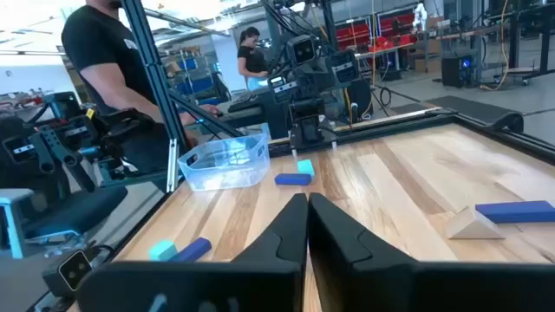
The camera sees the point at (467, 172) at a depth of 47.6 cm.
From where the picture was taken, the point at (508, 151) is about 51.2 cm away.
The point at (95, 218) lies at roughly 150.3 cm from the camera.
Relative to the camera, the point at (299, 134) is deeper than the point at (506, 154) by 29.0 cm.
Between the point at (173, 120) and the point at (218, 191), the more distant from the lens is the point at (173, 120).
